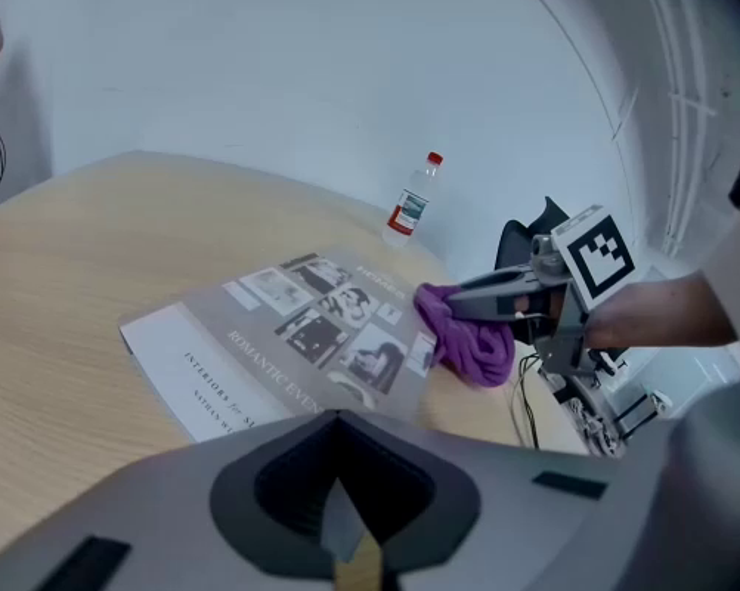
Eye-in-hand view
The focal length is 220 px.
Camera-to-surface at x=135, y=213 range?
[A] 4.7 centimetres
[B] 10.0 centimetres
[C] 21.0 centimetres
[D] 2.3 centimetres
C
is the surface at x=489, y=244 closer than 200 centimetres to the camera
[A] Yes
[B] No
A
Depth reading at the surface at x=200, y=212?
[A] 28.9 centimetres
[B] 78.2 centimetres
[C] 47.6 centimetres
A
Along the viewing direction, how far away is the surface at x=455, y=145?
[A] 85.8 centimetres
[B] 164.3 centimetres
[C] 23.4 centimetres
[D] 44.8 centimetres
A
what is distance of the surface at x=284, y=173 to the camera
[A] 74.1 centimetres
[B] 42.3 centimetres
A
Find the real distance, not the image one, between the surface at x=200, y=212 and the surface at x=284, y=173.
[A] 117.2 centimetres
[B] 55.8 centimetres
B
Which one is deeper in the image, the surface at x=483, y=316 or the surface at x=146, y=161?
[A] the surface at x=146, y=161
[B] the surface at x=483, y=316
A
